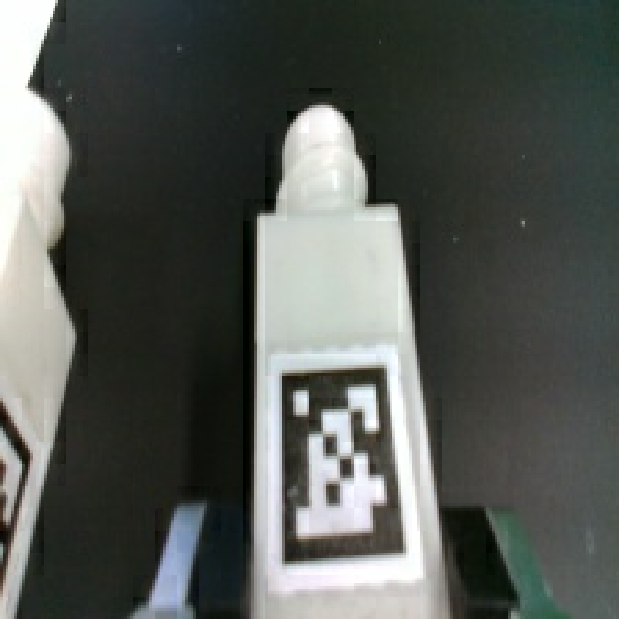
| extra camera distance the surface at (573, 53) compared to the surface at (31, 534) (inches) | 3.1 |
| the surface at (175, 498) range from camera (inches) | 4.0 |
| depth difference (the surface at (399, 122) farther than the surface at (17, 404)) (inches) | 2.5 |
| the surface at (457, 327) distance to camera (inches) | 4.9 |
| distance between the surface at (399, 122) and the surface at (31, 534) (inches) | 4.9 |
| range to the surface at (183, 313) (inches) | 4.6 |
